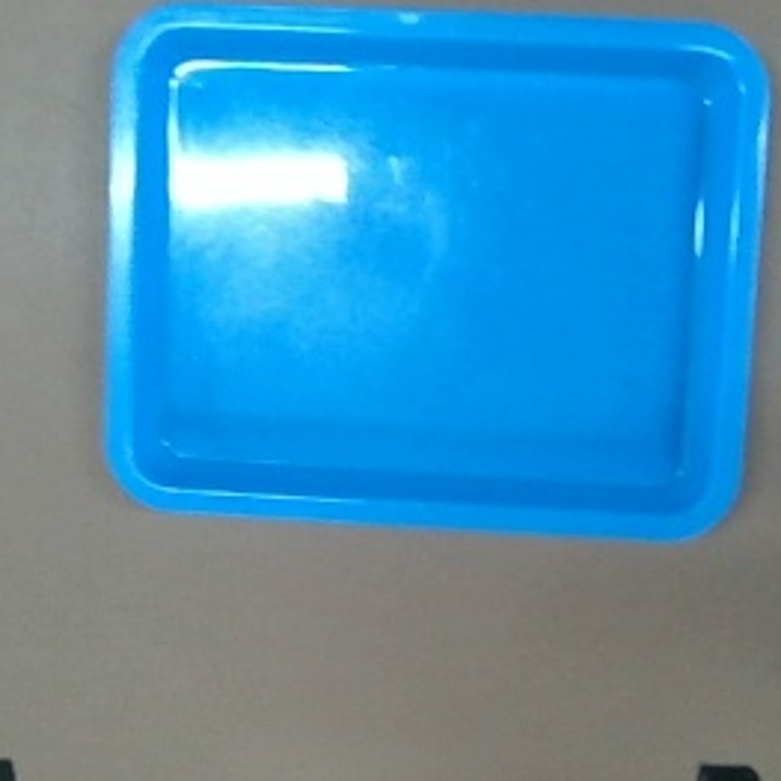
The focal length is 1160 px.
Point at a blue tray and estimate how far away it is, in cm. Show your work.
Location: (435, 259)
Opposite edges: (112, 256), (756, 283)
Apparent size = sqrt((756 - 112)**2 + (283 - 256)**2) = 645 px
Real size ~ 33.3 cm
Distance from the camera = focal length * real size / apparent size = 1160 * 33.3 / 645 = 59.9 cm
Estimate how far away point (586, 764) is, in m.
0.648
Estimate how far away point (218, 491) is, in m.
0.615
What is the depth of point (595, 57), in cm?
58.9
